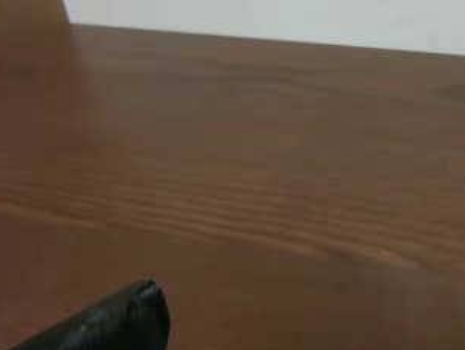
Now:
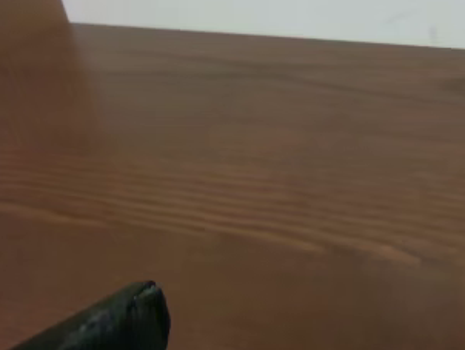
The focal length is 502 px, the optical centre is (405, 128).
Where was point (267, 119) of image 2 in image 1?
[266, 122]
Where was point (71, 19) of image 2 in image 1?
[72, 20]
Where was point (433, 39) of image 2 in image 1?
[433, 45]
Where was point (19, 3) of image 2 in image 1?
[20, 3]
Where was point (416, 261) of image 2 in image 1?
[414, 266]
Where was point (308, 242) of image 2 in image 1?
[307, 246]
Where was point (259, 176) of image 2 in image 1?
[258, 179]
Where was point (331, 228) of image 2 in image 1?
[330, 233]
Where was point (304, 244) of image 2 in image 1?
[302, 248]
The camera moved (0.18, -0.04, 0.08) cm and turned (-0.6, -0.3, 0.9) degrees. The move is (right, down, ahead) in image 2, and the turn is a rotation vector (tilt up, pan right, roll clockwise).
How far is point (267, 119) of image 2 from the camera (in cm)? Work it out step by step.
In image 1: (266, 122)
Lens distortion: small
Without the rotation = (266, 122) rotated by (0.6, 0.3, -0.9) degrees = (269, 119)
Parallax in x = 269 - 267 = 2 px, too small to triangulate
Depth by eye: about 47.1 cm
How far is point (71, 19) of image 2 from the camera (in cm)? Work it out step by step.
In image 1: (72, 20)
Lens distortion: too large to triangulate
Depth by eye: about 65.2 cm
